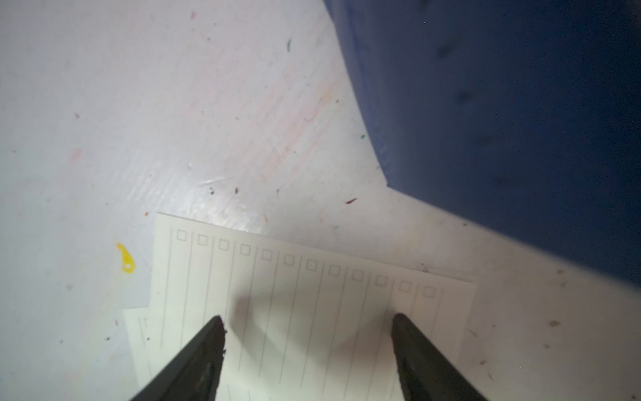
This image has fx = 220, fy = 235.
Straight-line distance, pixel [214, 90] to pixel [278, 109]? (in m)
approximately 0.028 metres
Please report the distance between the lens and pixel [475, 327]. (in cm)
approximately 9.6 centimetres
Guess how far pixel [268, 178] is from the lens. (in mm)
approximately 96 millimetres
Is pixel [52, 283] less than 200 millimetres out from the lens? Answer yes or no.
yes
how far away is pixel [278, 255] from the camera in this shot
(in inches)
approximately 3.9 inches
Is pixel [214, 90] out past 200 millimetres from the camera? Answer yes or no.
no
